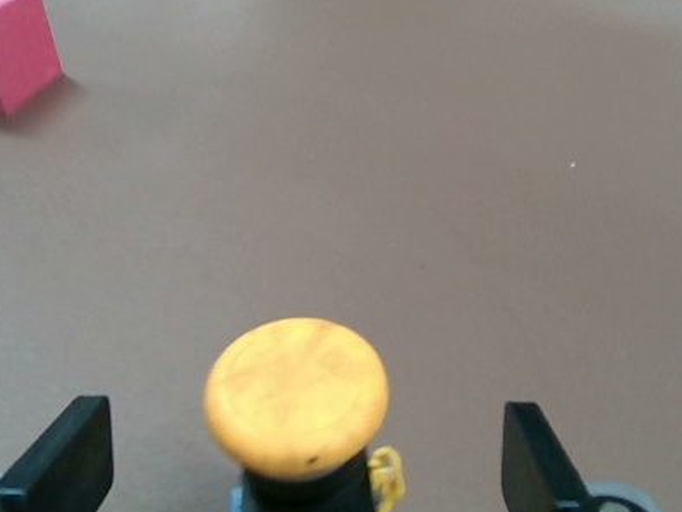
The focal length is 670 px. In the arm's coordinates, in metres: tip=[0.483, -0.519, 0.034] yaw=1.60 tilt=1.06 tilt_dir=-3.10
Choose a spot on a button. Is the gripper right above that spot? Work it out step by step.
Button: pixel (299, 430)
Spot straight below the gripper: (308, 439)
Error right in the picture ≈ 0.001 m
Error up in the picture ≈ -0.021 m
Picture right, in the arm's axes = (cos(yaw), sin(yaw)) = (cos(1.60), sin(1.60)) = (-0.029, 1.000)
Picture up, in the arm's axes = (-sin(yaw), cos(yaw)) = (-1.000, -0.029)
Move = error right × picture right + error up × picture up = 0.001 × (-0.029, 1.000) + (-0.021) × (-1.000, -0.029) = (0.021, 0.002) m
New position = tip + move = (0.483, -0.519) + (0.021, 0.002) = (0.504, -0.517) m
Distance to move = √(0.021² + 0.002²) = 0.021 m
Lined up (within 0.02 m)? 0.021 ≥ 0.02, so no
